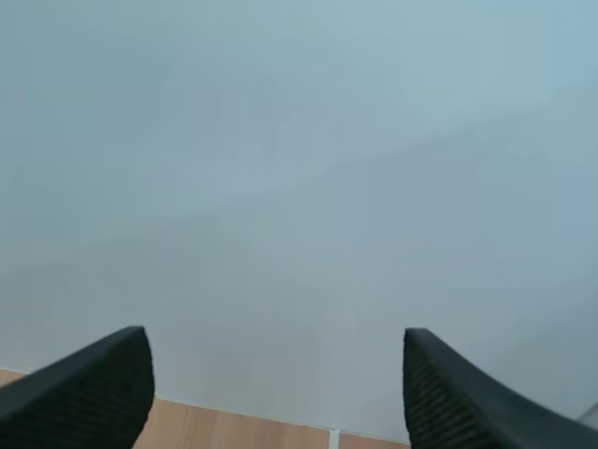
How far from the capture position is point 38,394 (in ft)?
0.250

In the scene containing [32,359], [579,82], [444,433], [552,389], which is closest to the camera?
[444,433]

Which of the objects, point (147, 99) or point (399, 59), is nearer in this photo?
point (399, 59)

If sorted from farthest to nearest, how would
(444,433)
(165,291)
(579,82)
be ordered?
(165,291) → (579,82) → (444,433)

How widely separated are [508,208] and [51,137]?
0.333m

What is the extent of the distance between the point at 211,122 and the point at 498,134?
0.191m

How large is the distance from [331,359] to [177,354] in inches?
6.46

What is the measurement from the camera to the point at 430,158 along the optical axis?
0.310 metres

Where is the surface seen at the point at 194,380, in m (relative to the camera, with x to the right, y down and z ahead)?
(-0.119, 0.177, 0.523)

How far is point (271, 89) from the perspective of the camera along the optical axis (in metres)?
0.288

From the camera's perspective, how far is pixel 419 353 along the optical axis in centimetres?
10.2

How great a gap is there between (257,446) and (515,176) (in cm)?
41.8

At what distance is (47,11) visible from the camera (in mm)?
266

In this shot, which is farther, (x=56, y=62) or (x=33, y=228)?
(x=33, y=228)

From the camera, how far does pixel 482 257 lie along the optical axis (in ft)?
1.196

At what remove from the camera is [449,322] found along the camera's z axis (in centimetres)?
42.0

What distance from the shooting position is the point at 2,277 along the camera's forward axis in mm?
435

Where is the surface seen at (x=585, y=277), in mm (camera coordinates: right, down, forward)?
(244, 45, 369)

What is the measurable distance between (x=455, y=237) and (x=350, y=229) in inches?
3.31

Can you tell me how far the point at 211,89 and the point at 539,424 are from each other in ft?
0.887

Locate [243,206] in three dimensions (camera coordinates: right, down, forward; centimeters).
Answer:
(-4.2, -1.4, 35.4)

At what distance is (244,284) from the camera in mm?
411

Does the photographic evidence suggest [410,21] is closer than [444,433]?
No
